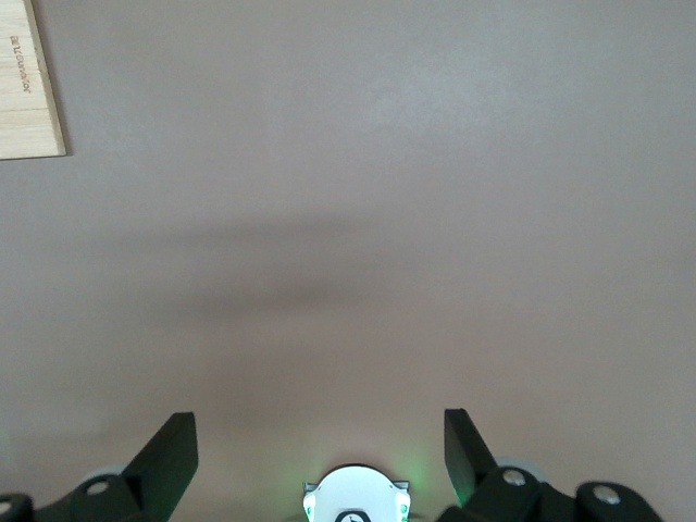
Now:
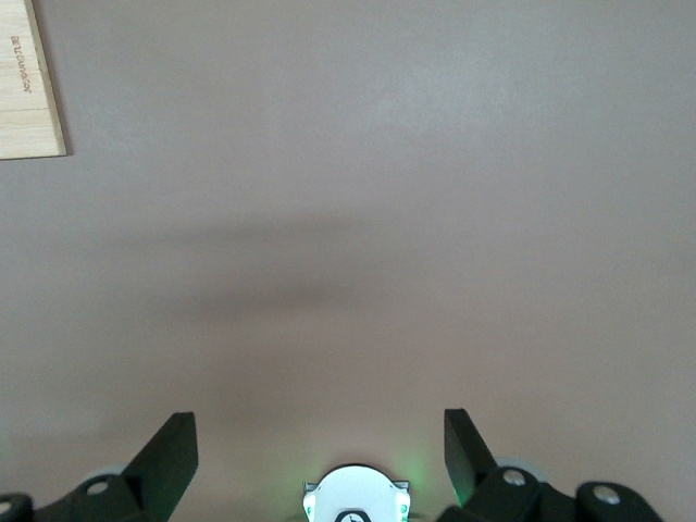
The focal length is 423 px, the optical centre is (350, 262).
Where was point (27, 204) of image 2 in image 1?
[27, 205]
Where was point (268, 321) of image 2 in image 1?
[267, 321]
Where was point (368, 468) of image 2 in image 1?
[367, 468]
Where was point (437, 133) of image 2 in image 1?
[437, 133]
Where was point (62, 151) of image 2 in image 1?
[61, 151]
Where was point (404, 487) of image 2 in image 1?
[404, 487]
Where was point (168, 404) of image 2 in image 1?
[168, 403]
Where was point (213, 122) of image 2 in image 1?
[213, 122]
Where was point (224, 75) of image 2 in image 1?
[224, 75]
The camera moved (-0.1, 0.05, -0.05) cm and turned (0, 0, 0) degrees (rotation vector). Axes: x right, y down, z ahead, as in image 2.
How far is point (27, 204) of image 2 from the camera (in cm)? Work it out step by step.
In image 1: (27, 205)
Lens distortion: small
Corrected for the turn = (27, 205) rotated by (0, 0, 0) degrees = (27, 205)
Parallax in y = 205 - 204 = 1 px, too small to triangulate
Depth: about 63.3 cm
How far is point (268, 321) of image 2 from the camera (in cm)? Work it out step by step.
In image 1: (267, 321)
Lens distortion: small
Corrected for the turn = (267, 321) rotated by (0, 0, 0) degrees = (267, 321)
Parallax in x = 267 - 268 = -1 px, too small to triangulate
Depth: about 67.3 cm
